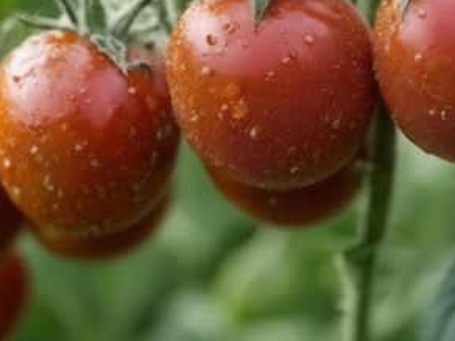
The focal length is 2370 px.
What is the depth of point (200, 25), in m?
0.339
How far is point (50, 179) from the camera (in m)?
0.360
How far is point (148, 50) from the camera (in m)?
0.369
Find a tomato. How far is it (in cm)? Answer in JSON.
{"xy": [81, 134], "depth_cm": 35.7}
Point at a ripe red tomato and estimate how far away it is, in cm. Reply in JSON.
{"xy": [273, 84], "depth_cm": 33.6}
